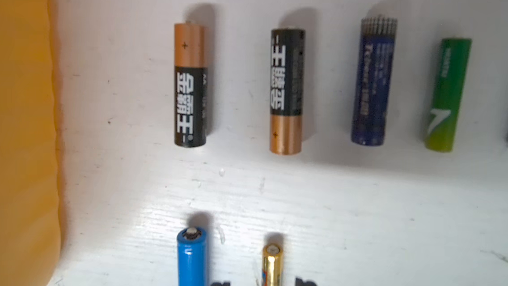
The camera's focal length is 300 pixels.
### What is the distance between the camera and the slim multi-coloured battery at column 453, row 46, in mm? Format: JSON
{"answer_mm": 115}

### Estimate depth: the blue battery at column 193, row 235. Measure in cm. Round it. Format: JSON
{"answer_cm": 14}

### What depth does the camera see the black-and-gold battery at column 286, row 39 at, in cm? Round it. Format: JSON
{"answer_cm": 11}

